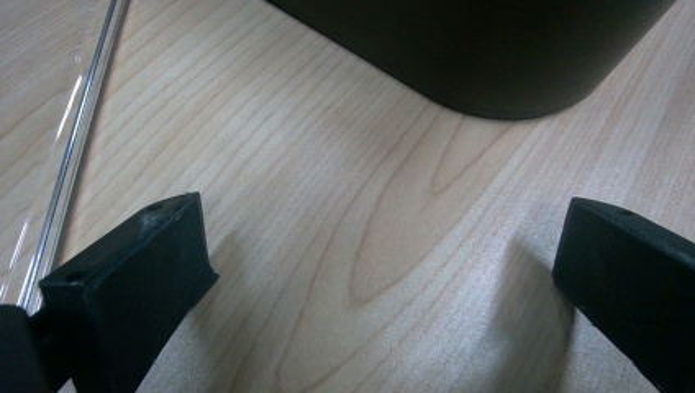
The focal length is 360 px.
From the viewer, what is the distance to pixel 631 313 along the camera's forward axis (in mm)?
66

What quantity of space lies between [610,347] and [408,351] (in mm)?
50

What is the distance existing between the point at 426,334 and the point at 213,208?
2.67 inches

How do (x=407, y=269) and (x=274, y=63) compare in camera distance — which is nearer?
(x=407, y=269)

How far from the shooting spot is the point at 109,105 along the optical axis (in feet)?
0.389

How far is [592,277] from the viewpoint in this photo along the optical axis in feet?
0.242

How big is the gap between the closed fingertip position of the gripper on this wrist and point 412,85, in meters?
0.047

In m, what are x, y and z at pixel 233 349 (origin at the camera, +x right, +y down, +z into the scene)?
(-0.028, 0.038, 0.087)

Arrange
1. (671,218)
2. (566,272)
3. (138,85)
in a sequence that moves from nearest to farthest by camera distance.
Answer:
(566,272), (671,218), (138,85)

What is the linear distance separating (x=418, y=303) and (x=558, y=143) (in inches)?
2.72

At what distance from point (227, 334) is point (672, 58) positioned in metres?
0.174

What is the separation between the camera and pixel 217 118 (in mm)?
116

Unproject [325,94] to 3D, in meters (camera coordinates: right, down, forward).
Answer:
(-0.008, -0.035, 0.121)

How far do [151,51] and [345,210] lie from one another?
3.73 inches

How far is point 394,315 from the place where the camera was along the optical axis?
91 millimetres

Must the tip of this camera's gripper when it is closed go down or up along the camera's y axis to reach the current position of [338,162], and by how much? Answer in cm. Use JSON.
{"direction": "up", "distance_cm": 1.8}

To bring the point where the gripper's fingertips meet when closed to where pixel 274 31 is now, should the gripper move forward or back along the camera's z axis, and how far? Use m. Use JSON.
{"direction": "forward", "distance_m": 0.020}

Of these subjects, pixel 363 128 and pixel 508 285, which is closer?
pixel 508 285

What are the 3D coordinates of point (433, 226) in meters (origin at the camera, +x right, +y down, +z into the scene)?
(0.024, 0.008, 0.101)

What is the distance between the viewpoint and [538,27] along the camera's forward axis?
0.083 meters

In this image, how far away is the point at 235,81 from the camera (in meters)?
0.123

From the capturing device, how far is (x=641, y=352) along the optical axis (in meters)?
0.064

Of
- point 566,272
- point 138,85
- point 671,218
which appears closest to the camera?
point 566,272

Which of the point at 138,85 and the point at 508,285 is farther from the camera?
the point at 138,85

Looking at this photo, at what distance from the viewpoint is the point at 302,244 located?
0.324ft

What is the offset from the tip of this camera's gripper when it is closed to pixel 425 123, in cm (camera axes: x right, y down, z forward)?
(1.6, -3.1, 0.2)

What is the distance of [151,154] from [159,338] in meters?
0.064
